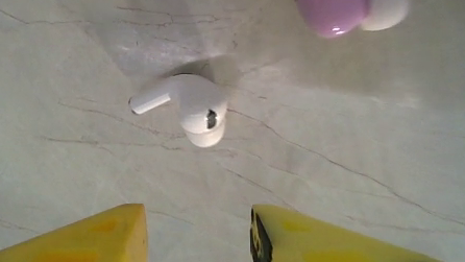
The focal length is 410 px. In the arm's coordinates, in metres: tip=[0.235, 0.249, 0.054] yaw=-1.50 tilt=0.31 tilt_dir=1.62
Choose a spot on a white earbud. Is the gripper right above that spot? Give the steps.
White earbud: at (199, 98)
Where the gripper would land: (238, 125)
Offset right in the picture ≈ -0.010 m
Offset up in the picture ≈ 0.013 m
Picture right, in the arm's axes = (cos(yaw), sin(yaw)) = (cos(-1.50), sin(-1.50)) = (0.071, -0.997)
Picture up, in the arm's axes = (-sin(yaw), cos(yaw)) = (0.997, 0.071)
Move = offset right · picture right + offset up · picture up = -0.010 · (0.071, -0.997) + 0.013 · (0.997, 0.071) = (0.012, 0.011) m
New position = tip + move = (0.235, 0.249) + (0.012, 0.011) = (0.247, 0.260) m
Length of the move = √(0.012² + 0.011²) = 0.016 m
Lined up (within 0.02 m)? 0.016 < 0.02, so yes
